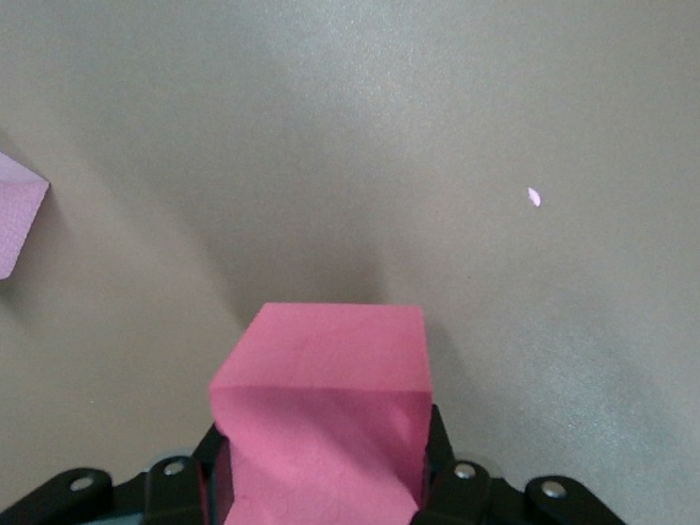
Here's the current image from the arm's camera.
Depth estimate for point column 677, row 128, please.
A: 10 cm
B: 19 cm
C: 5 cm
Answer:
B
From the camera, how far is point column 270, row 16?
A: 21 cm
B: 10 cm
Answer:
A
Which one is closer to the lens, point column 330, row 373 or point column 649, row 238, in this image?
A: point column 649, row 238
B: point column 330, row 373
Answer:
B
Say the depth of point column 537, row 190.
A: 20 cm
B: 11 cm
Answer:
A
Depth of point column 107, row 178 from the viewer?
A: 211 cm
B: 102 cm
C: 24 cm
D: 49 cm
Answer:
C
